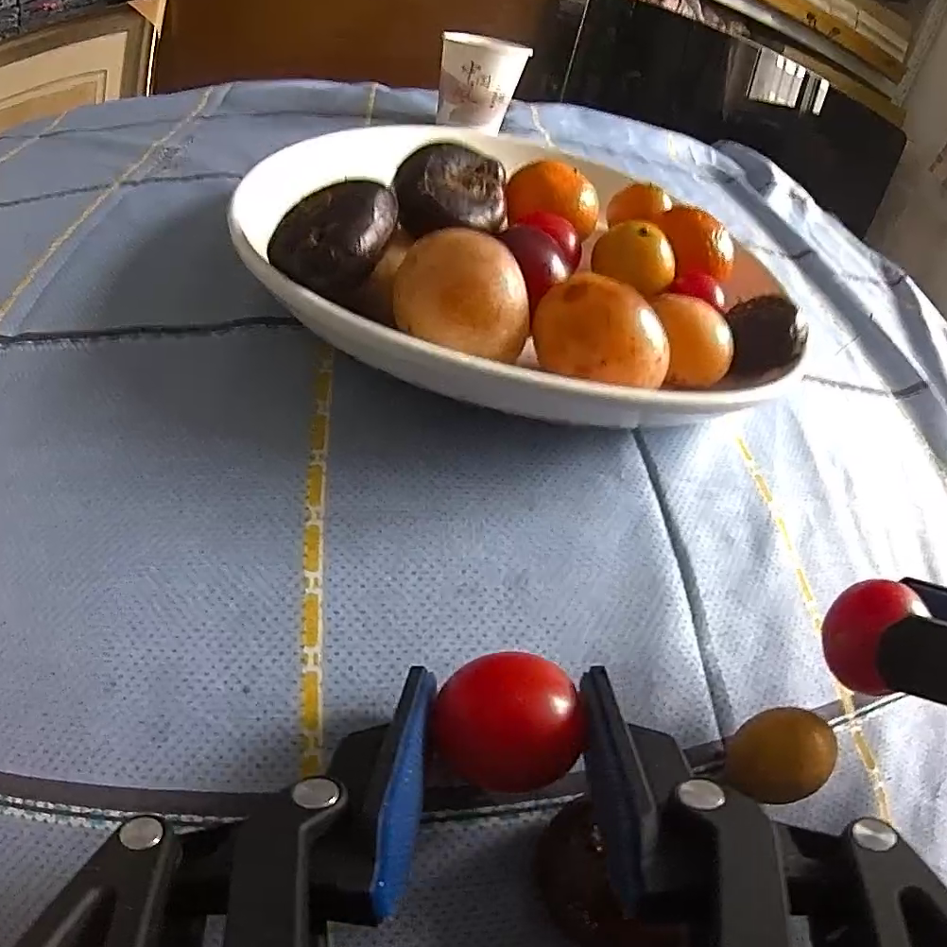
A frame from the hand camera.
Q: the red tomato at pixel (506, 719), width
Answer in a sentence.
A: It measures about 2.9 centimetres.
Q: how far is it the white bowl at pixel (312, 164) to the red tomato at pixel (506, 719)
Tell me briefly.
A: Around 26.7 centimetres, point to point.
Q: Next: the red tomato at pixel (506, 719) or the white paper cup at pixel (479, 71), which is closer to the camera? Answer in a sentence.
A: The red tomato is closer.
